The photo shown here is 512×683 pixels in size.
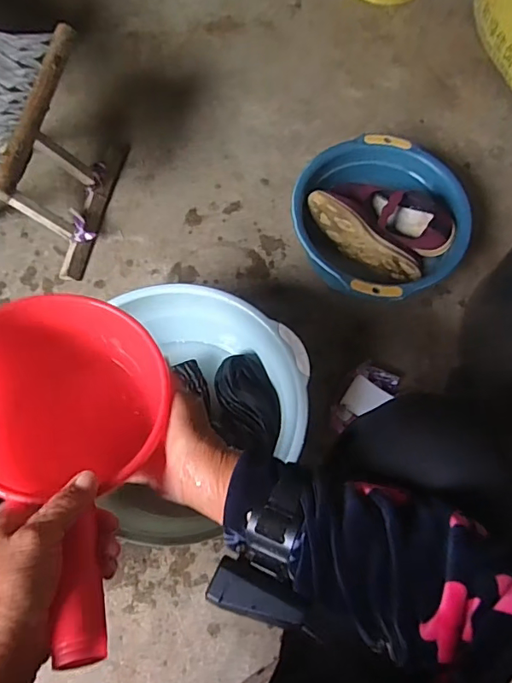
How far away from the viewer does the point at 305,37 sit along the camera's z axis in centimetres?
130.6

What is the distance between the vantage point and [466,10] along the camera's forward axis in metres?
1.419

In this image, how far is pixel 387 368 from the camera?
34.55 inches

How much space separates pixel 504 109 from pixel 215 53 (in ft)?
2.338

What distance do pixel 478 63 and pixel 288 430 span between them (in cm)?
117.7

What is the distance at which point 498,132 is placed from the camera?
3.938 ft

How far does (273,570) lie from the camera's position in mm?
325

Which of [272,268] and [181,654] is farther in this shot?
[272,268]

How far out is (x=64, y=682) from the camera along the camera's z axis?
0.680 metres

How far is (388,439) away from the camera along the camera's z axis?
0.358 m

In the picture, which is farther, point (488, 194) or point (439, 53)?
point (439, 53)

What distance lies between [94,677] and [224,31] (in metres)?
1.453

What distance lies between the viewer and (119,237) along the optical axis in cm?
99.3

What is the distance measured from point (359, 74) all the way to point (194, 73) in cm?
39.7

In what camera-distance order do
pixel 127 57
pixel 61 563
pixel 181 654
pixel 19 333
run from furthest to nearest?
1. pixel 127 57
2. pixel 181 654
3. pixel 19 333
4. pixel 61 563

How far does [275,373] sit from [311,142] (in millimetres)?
630

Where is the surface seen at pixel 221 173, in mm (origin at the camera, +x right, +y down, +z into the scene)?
(-74, -351, 1078)

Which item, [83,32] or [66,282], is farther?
[83,32]

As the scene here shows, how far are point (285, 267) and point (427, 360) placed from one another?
321 mm

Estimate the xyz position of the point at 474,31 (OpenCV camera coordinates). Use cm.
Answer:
(57.3, -80.2, 136.2)

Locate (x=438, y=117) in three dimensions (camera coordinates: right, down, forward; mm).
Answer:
(435, -527, 1222)

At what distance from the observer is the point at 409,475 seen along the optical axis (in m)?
0.338

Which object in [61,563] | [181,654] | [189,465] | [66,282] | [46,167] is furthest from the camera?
[46,167]
